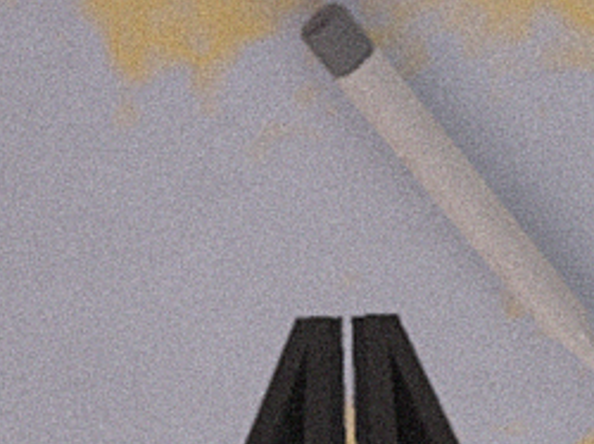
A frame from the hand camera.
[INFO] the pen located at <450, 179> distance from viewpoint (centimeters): 18.5
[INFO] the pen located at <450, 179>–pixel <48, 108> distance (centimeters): 8.2
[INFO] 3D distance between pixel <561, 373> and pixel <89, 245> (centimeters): 11.3
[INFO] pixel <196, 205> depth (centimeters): 20.2
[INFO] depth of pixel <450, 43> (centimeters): 18.1
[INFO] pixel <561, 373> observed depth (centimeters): 22.1
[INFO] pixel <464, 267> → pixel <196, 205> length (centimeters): 6.0
